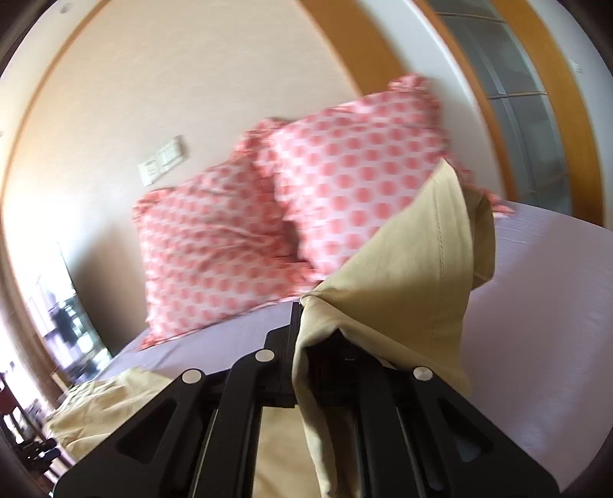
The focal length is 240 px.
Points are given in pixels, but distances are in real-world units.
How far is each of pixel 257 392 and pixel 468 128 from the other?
0.756 meters

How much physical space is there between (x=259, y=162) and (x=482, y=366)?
565 mm

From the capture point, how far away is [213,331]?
44.3cm

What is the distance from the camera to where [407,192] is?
368 mm

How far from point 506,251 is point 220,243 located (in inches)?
22.38

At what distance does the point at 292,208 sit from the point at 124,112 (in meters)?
0.741

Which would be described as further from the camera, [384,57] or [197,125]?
[197,125]

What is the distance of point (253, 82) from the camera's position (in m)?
0.520

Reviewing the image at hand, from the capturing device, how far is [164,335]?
495 millimetres

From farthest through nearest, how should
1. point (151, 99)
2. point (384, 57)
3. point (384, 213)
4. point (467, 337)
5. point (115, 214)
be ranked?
point (115, 214)
point (151, 99)
point (384, 57)
point (384, 213)
point (467, 337)

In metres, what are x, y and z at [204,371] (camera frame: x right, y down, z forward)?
(-0.156, 0.190, 0.305)

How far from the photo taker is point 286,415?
0.179 meters

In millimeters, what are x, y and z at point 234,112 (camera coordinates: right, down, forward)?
(-197, -377, 549)

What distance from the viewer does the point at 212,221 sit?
53.0 cm

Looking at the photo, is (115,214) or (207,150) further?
(115,214)

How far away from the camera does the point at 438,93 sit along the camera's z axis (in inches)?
18.74

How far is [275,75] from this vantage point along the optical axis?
51.2cm
